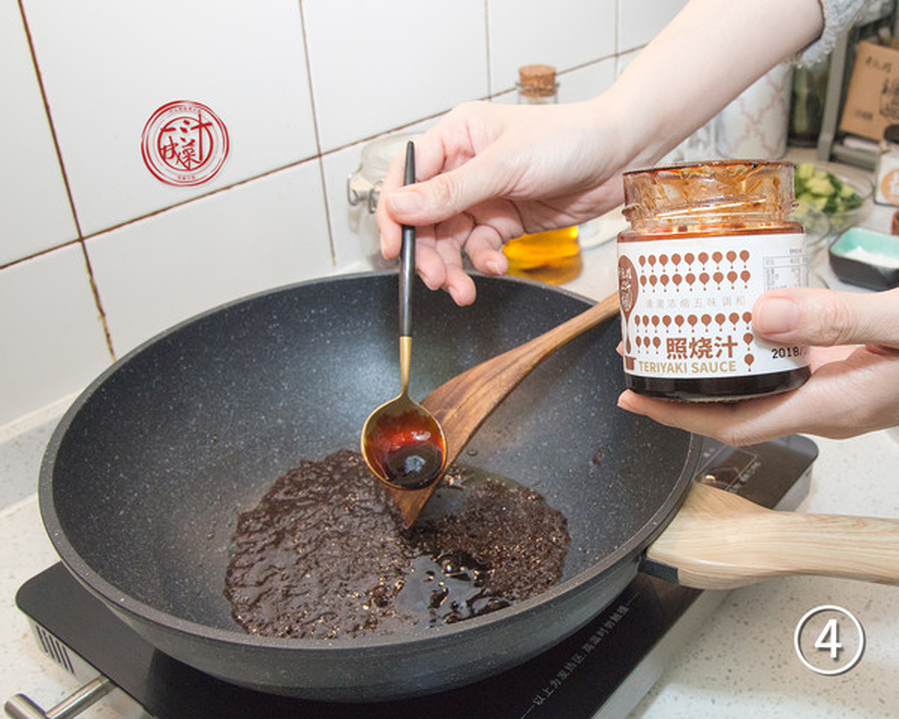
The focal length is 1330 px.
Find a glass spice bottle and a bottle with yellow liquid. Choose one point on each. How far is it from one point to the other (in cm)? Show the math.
Glass spice bottle: pixel (707, 279), depth ≈ 49.6 cm
Bottle with yellow liquid: pixel (552, 243), depth ≈ 86.9 cm
Difference across the image ≈ 5.4 cm
Depth difference = 86.9 - 49.6 = 37.3 cm
Distance = sqrt(difference across the image^2 + depth difference^2) = sqrt(5.4^2 + 37.3^2) = 37.7 cm
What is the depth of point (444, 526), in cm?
67.8
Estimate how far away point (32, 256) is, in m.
0.69
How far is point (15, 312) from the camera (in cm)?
69.2
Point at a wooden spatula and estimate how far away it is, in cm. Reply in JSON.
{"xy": [490, 391], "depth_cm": 65.9}
